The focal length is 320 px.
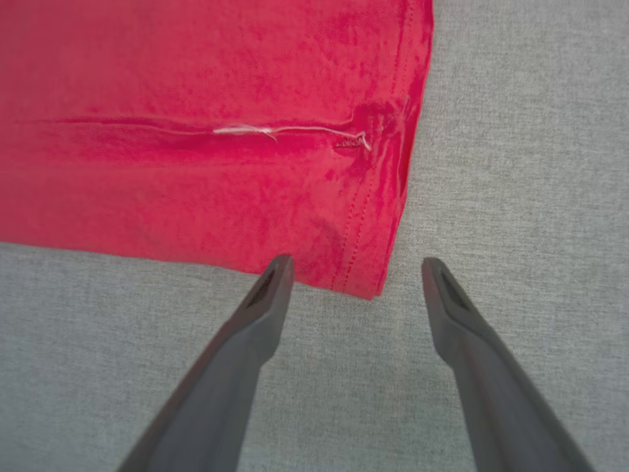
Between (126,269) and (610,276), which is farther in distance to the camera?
(126,269)

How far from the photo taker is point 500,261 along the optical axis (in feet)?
0.438

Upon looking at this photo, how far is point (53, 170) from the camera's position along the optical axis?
0.169m

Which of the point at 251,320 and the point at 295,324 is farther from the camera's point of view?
the point at 295,324

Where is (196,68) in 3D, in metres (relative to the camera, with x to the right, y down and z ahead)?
(-0.060, -0.085, 0.167)

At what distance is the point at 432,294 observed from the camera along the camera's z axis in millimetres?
88

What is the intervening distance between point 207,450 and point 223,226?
10.3 cm

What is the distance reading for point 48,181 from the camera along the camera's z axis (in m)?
0.168

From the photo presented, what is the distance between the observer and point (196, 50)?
0.553ft

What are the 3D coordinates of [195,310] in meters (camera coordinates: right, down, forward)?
(-0.056, 0.035, 0.157)

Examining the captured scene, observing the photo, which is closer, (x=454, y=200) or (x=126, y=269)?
(x=454, y=200)

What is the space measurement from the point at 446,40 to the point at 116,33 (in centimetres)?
17.5

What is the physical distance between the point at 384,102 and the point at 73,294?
18.0 cm

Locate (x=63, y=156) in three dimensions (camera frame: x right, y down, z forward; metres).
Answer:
(-0.128, -0.041, 0.172)

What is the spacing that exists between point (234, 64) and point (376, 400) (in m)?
0.174

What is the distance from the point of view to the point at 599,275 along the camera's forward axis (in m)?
0.125

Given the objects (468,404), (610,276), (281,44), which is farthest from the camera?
(281,44)

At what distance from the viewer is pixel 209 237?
15.0cm

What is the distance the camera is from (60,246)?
0.170 metres

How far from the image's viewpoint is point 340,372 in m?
0.143

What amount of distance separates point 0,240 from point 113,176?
0.079m

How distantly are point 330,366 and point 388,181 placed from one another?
0.086 m

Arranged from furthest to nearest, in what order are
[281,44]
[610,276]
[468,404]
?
[281,44], [610,276], [468,404]
